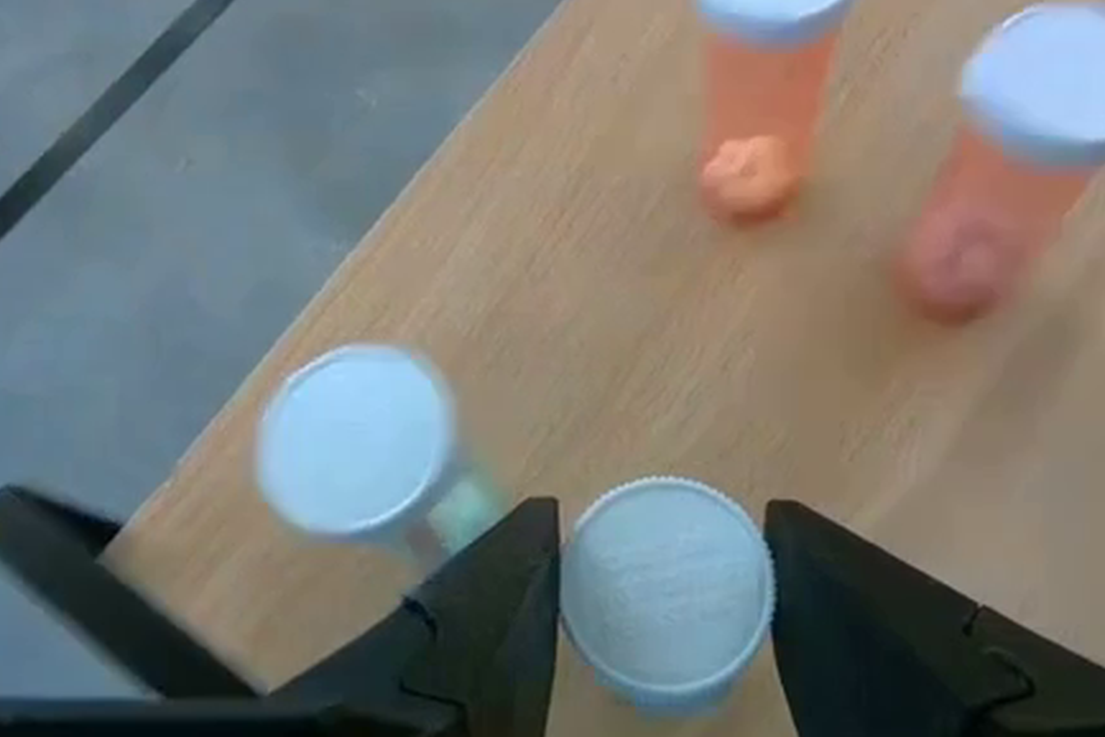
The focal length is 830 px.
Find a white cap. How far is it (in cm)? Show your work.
Location: (1067, 87)
Edge pixels: (1069, 3), (1069, 167)
Span in the image = 167 − 3 = 164 px
Actual span ≈ 2.5 cm
Depth = focal length × actual span ÷ span in the image = 830 × 2.5 ÷ 164 = 12.7 cm
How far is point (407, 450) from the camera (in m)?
0.102
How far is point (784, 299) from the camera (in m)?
0.177
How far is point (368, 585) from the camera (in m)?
0.162
